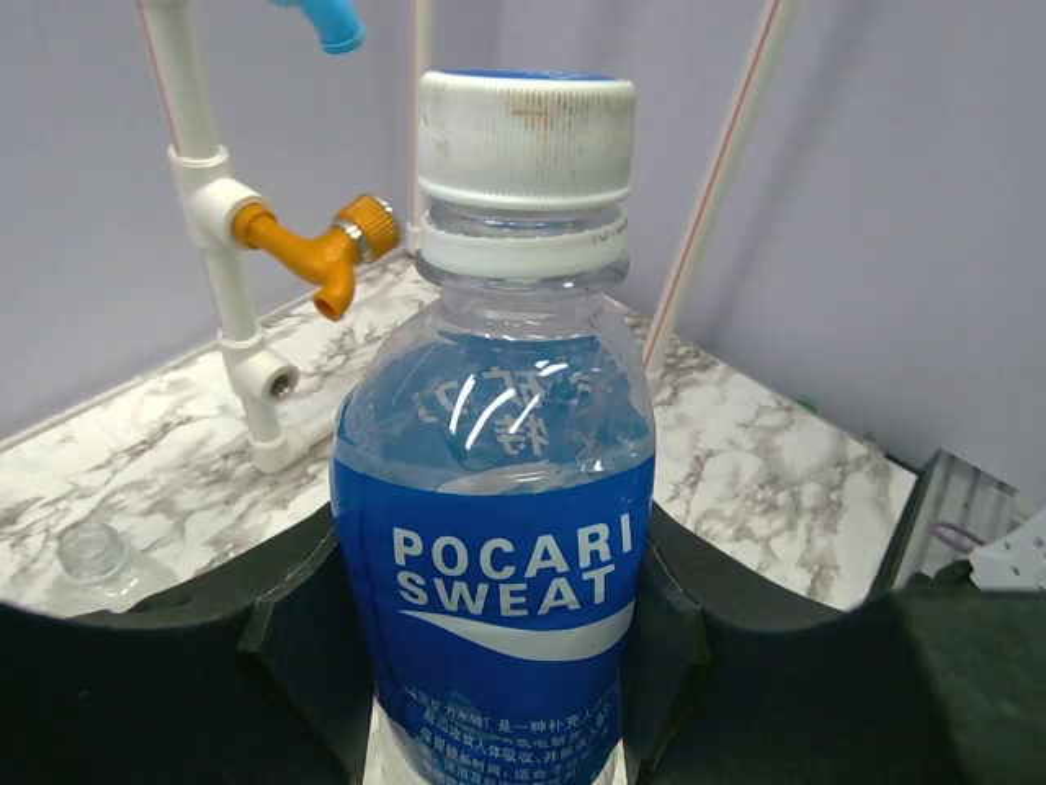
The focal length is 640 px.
Operator: If you slide a card upward over the picture from the bottom, which of the orange fitting at (365, 229) or the blue fitting at (339, 28) disappears sooner?
Robot: The orange fitting.
Operator: If an outpainting tool extended the scene outward past the blue fitting at (339, 28), away from the cap at (510, 139), which border would grow, left or right?
Robot: Left.
Operator: Would a right-to-left scan of this photo reach the blue fitting at (339, 28) before the cap at (510, 139)?
Robot: No.
